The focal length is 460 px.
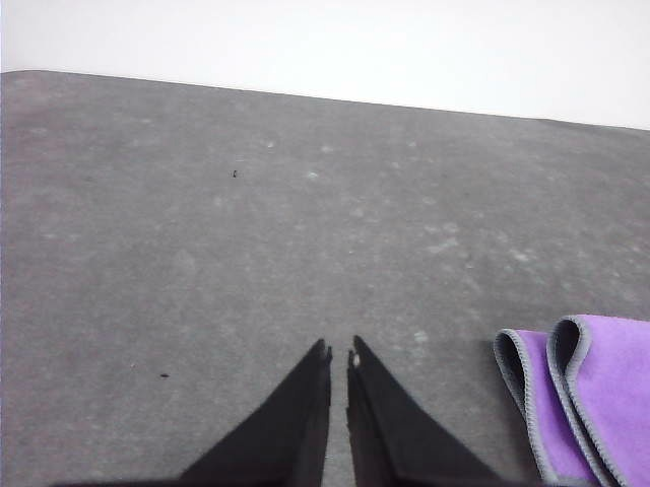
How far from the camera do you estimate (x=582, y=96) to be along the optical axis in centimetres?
74.0

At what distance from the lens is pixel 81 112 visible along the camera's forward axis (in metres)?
0.557

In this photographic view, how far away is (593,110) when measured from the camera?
0.754 metres

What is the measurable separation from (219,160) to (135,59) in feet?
1.013

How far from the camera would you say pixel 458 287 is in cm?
34.9

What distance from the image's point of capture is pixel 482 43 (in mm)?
686

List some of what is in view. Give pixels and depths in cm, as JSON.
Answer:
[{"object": "cloth", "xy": [575, 402], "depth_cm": 24.2}]

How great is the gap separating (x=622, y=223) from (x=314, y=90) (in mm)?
460

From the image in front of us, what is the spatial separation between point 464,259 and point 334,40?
438 mm

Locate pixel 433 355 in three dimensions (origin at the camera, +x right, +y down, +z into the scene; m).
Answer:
(0.059, 0.070, 0.287)

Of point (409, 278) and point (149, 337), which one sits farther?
point (409, 278)

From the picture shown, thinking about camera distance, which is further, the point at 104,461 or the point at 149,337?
the point at 149,337

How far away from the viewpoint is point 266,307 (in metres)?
0.305

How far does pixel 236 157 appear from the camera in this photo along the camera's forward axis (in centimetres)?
49.9

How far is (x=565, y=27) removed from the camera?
67.8 cm

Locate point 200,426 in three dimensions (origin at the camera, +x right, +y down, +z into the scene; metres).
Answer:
(-0.068, 0.091, 0.228)

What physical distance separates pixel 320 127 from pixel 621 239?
0.371m

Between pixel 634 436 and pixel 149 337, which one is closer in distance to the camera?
pixel 634 436
